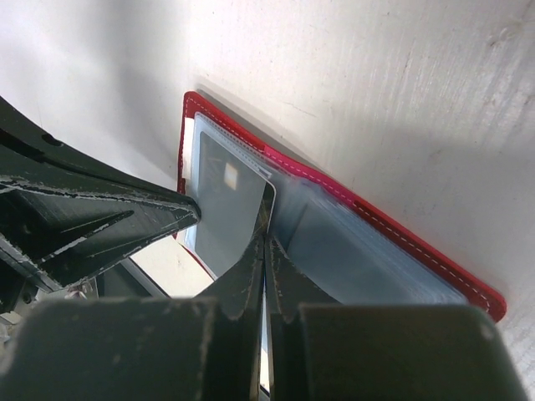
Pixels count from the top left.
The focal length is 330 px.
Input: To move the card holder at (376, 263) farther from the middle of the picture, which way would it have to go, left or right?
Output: Right.
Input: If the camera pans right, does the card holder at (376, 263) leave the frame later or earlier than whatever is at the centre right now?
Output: Later.
